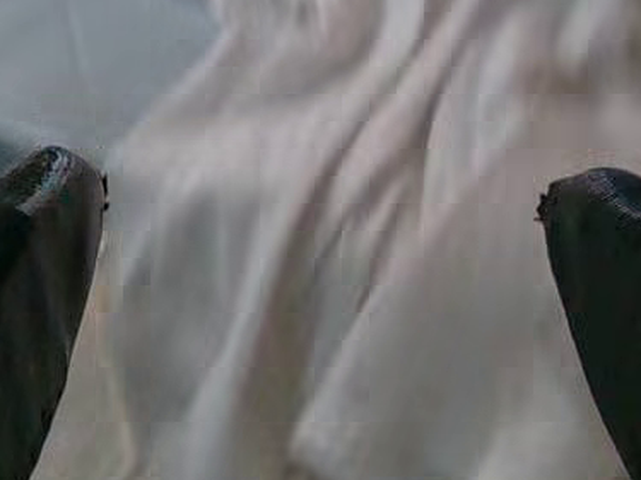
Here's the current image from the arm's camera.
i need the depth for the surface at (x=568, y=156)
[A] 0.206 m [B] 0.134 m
A
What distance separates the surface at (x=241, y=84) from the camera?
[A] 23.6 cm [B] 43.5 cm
A
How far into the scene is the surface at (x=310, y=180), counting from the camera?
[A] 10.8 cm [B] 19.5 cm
B
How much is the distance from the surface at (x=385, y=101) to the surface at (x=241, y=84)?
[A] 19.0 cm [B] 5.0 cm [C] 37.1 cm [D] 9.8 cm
B
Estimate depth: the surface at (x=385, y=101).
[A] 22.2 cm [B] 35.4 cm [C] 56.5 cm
A
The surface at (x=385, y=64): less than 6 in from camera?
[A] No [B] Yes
A
